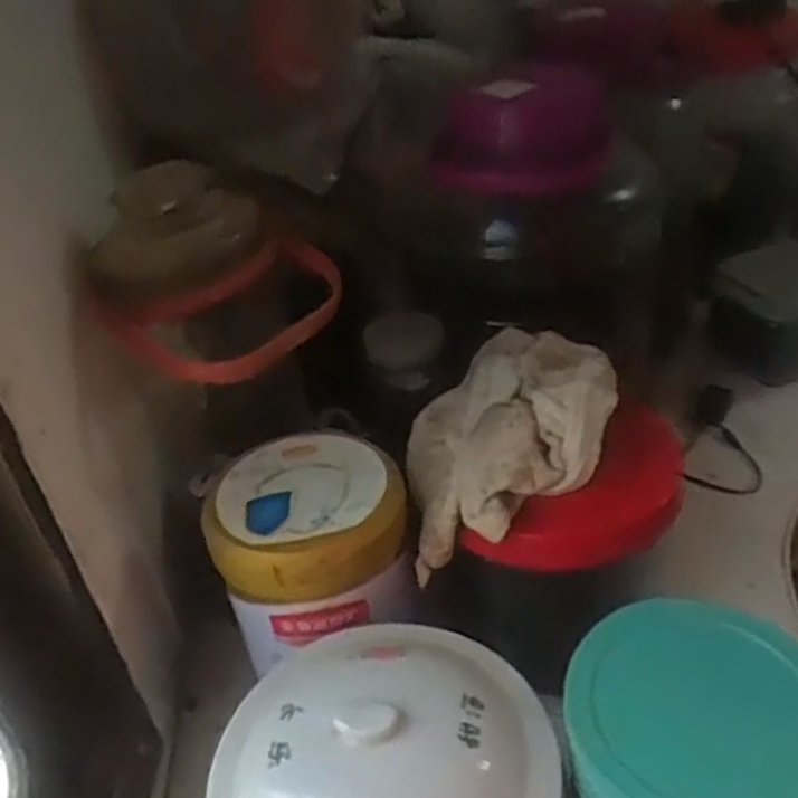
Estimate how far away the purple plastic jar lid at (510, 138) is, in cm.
66.1
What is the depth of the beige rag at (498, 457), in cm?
58.4
